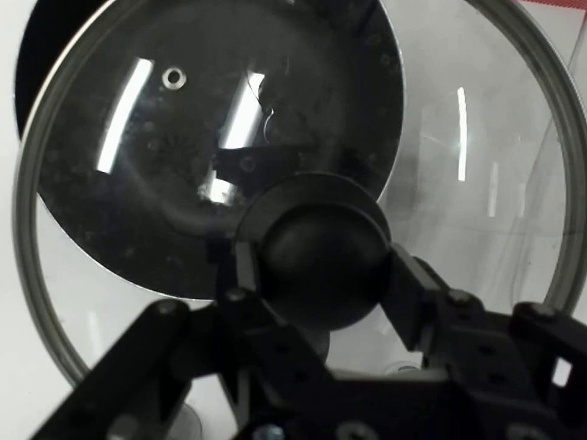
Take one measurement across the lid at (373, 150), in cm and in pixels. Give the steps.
Physical span ≈ 24.5 cm
Opposite edges: (16, 203), (585, 120)
Span in the image = √((585 - 16)² + (203 - 120)²) = 575 px
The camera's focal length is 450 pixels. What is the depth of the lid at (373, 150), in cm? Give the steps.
Depth = focal length · physical span / span in the image = 450 · 24.5 / 575 = 19.2 cm
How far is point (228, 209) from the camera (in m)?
0.200
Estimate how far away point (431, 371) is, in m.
0.105
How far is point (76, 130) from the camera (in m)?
0.194
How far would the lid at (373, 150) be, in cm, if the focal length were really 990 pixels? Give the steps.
Depth = focal length · physical span / span in the image = 990 · 24.5 / 575 = 42.2 cm
